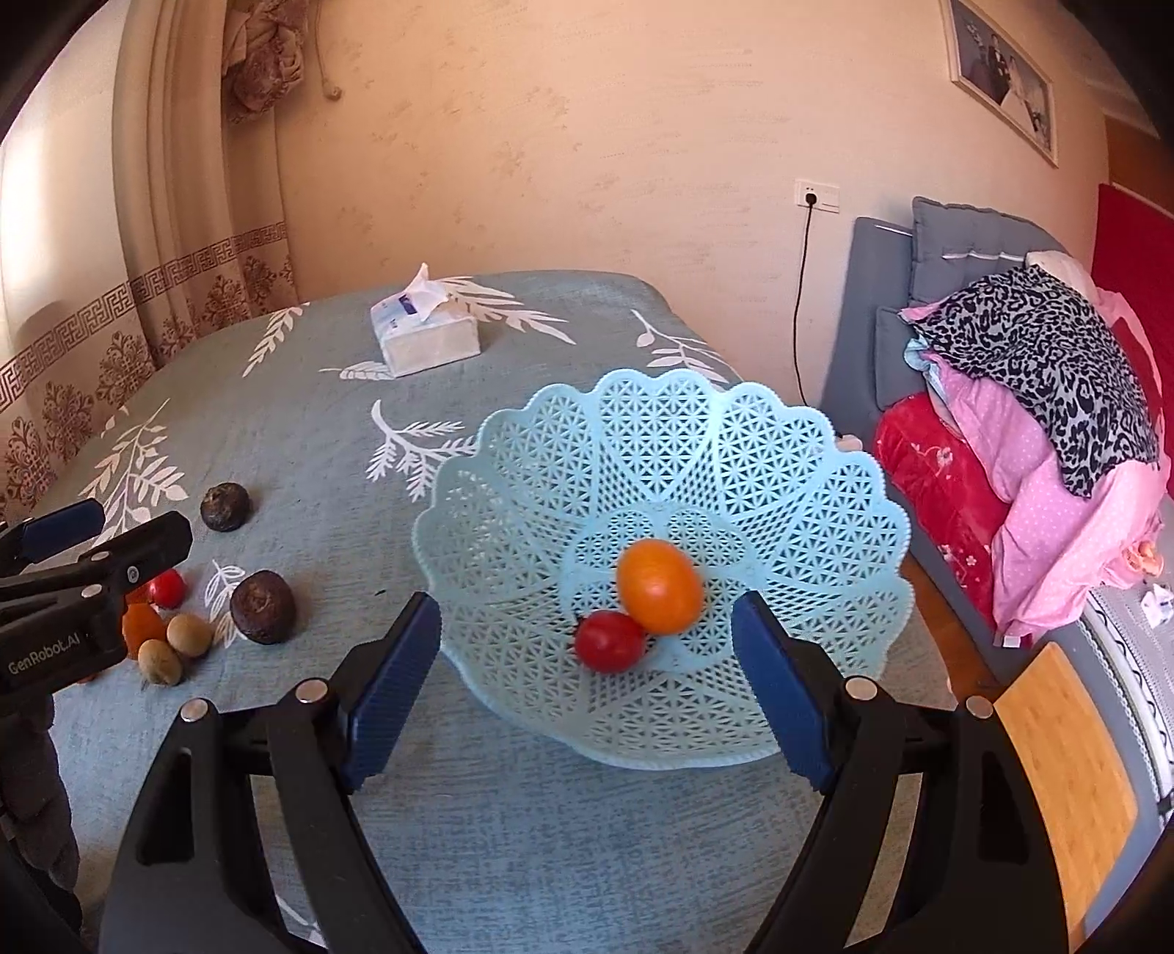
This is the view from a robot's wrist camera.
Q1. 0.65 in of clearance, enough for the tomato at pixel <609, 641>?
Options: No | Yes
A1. No

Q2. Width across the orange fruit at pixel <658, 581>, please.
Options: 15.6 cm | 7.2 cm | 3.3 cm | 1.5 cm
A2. 3.3 cm

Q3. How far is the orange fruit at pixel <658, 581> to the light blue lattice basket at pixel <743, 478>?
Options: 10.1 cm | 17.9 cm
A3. 10.1 cm

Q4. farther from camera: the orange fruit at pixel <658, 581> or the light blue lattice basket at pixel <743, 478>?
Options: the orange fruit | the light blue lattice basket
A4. the light blue lattice basket

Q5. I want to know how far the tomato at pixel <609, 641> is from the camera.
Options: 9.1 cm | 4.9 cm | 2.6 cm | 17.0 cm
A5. 17.0 cm

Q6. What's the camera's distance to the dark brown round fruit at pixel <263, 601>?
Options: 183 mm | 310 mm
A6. 183 mm

